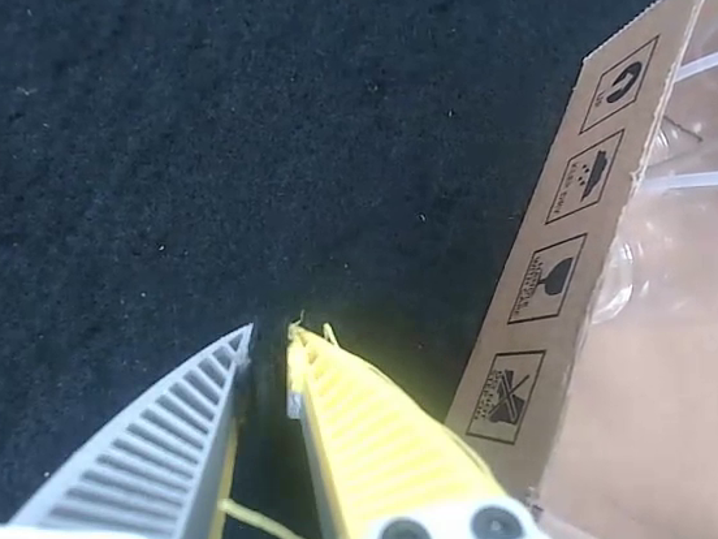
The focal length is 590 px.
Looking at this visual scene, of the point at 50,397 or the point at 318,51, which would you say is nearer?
the point at 50,397

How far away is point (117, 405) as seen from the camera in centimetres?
14.0

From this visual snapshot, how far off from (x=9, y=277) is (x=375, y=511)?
105 millimetres

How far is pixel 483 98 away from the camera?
18.4 cm

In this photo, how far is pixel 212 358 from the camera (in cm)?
11.6

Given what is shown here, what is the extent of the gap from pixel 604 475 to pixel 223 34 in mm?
167

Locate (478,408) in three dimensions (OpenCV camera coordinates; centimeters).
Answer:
(2.9, 3.4, 15.0)

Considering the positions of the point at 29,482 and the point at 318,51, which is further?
the point at 318,51

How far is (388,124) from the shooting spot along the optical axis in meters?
0.173

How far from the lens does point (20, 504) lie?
131mm

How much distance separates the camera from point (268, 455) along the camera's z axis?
0.488 feet

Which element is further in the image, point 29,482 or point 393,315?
point 393,315

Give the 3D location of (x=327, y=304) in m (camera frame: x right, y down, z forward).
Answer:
(-0.009, 0.009, 0.160)

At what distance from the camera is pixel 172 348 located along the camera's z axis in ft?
0.477

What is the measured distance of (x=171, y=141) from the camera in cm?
15.3

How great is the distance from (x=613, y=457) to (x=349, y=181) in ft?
0.369

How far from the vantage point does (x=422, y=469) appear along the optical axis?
0.090 meters

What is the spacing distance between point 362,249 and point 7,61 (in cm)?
10.2

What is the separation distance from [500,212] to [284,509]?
103mm

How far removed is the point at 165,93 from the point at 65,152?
0.030 m

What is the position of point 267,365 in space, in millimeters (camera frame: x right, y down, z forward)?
(-24, 25, 152)
